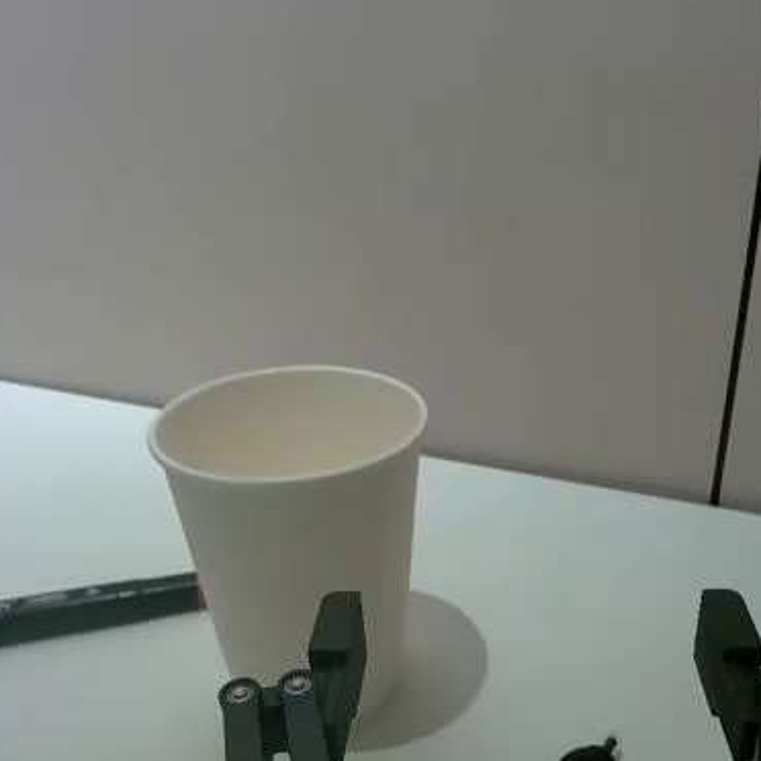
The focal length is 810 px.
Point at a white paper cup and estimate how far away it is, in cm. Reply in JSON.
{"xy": [297, 483], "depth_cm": 22.6}
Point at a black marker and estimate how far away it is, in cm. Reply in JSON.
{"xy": [82, 608], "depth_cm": 33.0}
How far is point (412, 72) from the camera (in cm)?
38.8
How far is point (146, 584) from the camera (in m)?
0.343
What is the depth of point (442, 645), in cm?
33.3
